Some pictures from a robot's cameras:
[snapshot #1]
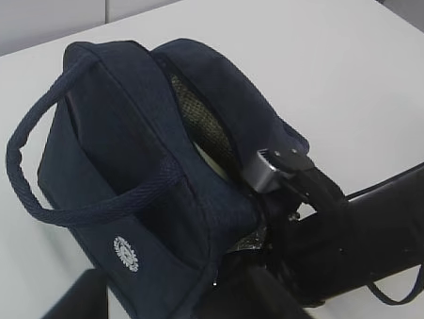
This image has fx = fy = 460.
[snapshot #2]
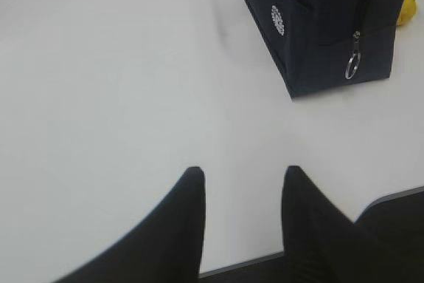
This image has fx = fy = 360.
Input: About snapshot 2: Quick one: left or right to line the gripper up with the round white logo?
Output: right
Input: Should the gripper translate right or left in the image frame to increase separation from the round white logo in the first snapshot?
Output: right
